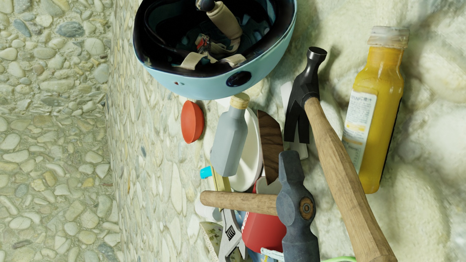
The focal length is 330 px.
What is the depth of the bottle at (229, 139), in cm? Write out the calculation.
Edge pixels: (242, 92), (220, 175)
Physical span across the view ≈ 16.3 cm
Span in pixels = √((242 - 220)² + (175 - 92)²) = 86 px
Distance = focal length × physical span / span in pixels = 330 × 16.3 / 86 = 62.5 cm
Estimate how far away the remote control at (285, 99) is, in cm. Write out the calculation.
Edge pixels: (284, 83), (301, 160)
Physical span across the view ≈ 12.9 cm
Span in pixels = √((301 - 284)² + (160 - 83)²) = 79 px
Distance = focal length × physical span / span in pixels = 330 × 12.9 / 79 = 53.9 cm
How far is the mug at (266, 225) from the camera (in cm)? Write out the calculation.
Edge pixels: (262, 176), (265, 248)
Physical span across the view ≈ 12.1 cm
Span in pixels = √((265 - 262)² + (248 - 176)²) = 72 px
Distance = focal length × physical span / span in pixels = 330 × 12.1 / 72 = 55.5 cm
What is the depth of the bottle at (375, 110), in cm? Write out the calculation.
Edge pixels: (406, 28), (365, 193)
Physical span across the view ≈ 19.6 cm
Span in pixels = √((406 - 365)² + (193 - 28)²) = 170 px
Distance = focal length × physical span / span in pixels = 330 × 19.6 / 170 = 38.0 cm
